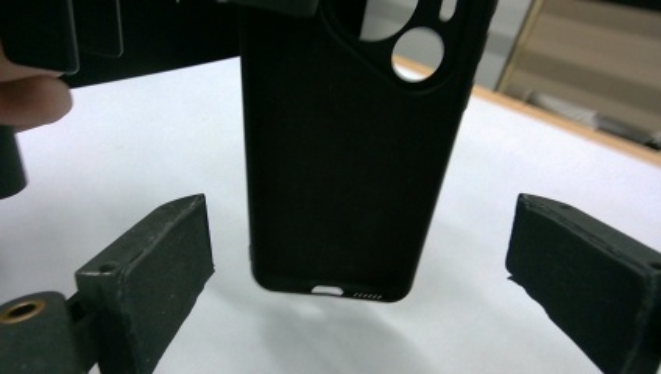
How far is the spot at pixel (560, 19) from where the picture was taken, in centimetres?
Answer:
116.5 cm
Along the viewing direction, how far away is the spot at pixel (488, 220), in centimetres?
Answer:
25.5 cm
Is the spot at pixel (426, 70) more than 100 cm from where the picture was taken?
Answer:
No
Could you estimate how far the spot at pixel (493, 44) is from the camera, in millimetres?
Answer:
1330 mm
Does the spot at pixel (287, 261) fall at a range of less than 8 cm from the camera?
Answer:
No
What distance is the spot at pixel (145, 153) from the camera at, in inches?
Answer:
10.9 in
